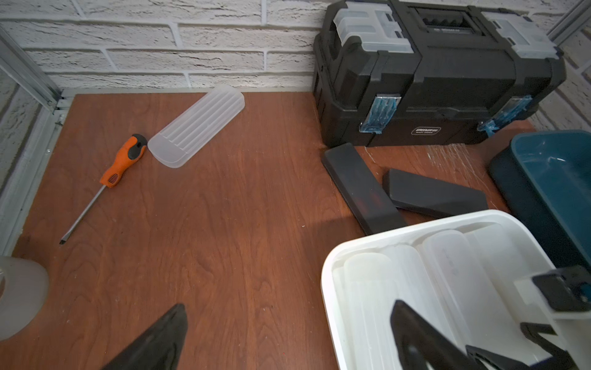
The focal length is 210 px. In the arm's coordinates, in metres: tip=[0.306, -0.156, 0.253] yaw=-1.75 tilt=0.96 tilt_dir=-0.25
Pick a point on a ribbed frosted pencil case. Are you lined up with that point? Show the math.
Ribbed frosted pencil case: pixel (196, 126)
Where the gripper would land if it went straight down: (273, 308)
Error right in the picture ≈ -0.170 m
Error up in the picture ≈ 0.307 m
Picture right, in the arm's axes = (cos(yaw), sin(yaw)) = (cos(-1.75), sin(-1.75)) = (-0.178, -0.984)
Picture up, in the arm's axes = (-sin(yaw), cos(yaw)) = (0.984, -0.178)
Move = error right × picture right + error up × picture up = -0.170 × (-0.178, -0.984) + 0.307 × (0.984, -0.178) = (0.332, 0.113) m
Target = tip + move = (0.306, -0.156) + (0.332, 0.113) = (0.638, -0.043) m
Length of the move = √(0.332² + 0.113²) = 0.351 m
Lined up (within 0.02 m)? 0.351 ≥ 0.02, so no
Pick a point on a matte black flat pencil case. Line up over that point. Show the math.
Matte black flat pencil case: pixel (361, 188)
Where the gripper would land if it went straight down: (273, 308)
Error right in the picture ≈ 0.157 m
Error up in the picture ≈ 0.187 m
Picture right, in the arm's axes = (cos(yaw), sin(yaw)) = (cos(-1.75), sin(-1.75)) = (-0.178, -0.984)
Picture up, in the arm's axes = (-sin(yaw), cos(yaw)) = (0.984, -0.178)
Move = error right × picture right + error up × picture up = 0.157 × (-0.178, -0.984) + 0.187 × (0.984, -0.178) = (0.156, -0.188) m
Target = tip + move = (0.306, -0.156) + (0.156, -0.188) = (0.462, -0.344) m
Length of the move = √(0.156² + (-0.188)²) = 0.244 m
Already lined up (within 0.02 m)? 0.244 ≥ 0.02, so no
